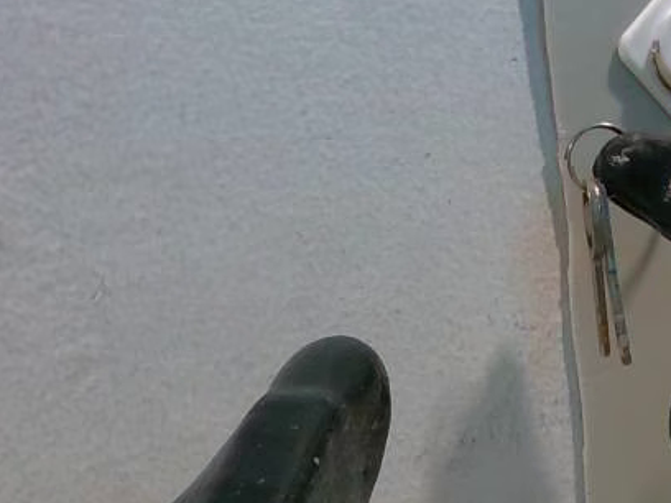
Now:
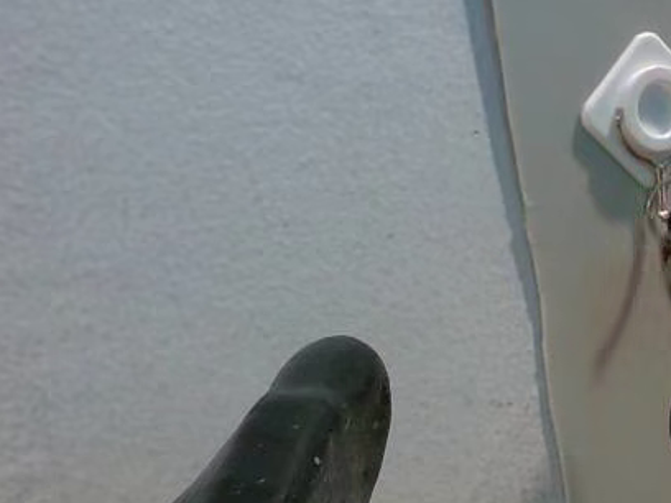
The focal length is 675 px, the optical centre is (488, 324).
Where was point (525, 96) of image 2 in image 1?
[564, 25]
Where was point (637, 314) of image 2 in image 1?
[662, 249]
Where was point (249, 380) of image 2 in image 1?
[287, 284]
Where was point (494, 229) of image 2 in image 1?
[526, 155]
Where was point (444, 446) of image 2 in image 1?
[468, 363]
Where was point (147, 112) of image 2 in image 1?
[205, 21]
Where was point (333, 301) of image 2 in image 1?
[369, 214]
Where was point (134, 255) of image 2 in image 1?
[187, 157]
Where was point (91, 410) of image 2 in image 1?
[143, 299]
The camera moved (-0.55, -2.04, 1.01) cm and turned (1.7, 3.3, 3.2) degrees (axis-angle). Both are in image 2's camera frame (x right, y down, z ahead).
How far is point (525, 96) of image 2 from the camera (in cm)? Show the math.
Match in image 1: (564, 25)
Lens distortion: small
Without the rotation = (564, 25) rotated by (-1.7, -3.3, -3.2) degrees = (508, 47)
Parallax in y = 47 - 96 = -49 px
Pixels from centre = 47 - 324 = -277 px
Depth = (focal length · move down - pixels from centre · move ahead) / parallax = (675 · (-2.04) - (-277) · 1.01) / (-49) = (-1377 - (-279.77)) / (-49) = -1097.23 / (-49) = 22.4 cm
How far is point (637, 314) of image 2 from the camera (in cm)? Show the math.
Match in image 1: (662, 249)
Lens distortion: small
Without the rotation = (662, 249) rotated by (-1.7, -3.3, -3.2) degrees = (617, 262)
Parallax in y = 262 - 314 = -52 px
Pixels from centre = 262 - 324 = -62 px
Depth = (focal length · move down - pixels from centre · move ahead) / parallax = (675 · (-2.04) - (-62) · 1.01) / (-52) = (-1377 - (-62.62)) / (-52) = -1314.38 / (-52) = 25.3 cm
